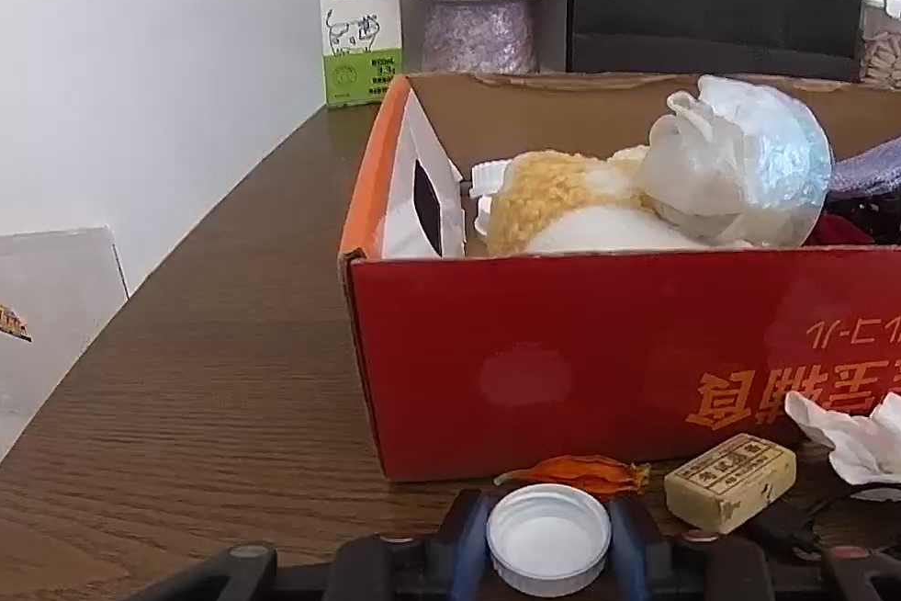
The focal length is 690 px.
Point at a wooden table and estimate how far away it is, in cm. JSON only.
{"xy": [190, 459], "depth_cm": 19.7}
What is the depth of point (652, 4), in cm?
52.2
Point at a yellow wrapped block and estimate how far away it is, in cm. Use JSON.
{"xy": [732, 482], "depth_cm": 16.9}
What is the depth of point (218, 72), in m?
0.646
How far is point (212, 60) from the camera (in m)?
0.638
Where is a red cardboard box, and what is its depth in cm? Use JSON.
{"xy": [649, 368], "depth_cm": 17.6}
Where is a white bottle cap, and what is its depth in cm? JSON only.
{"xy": [550, 533], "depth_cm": 13.4}
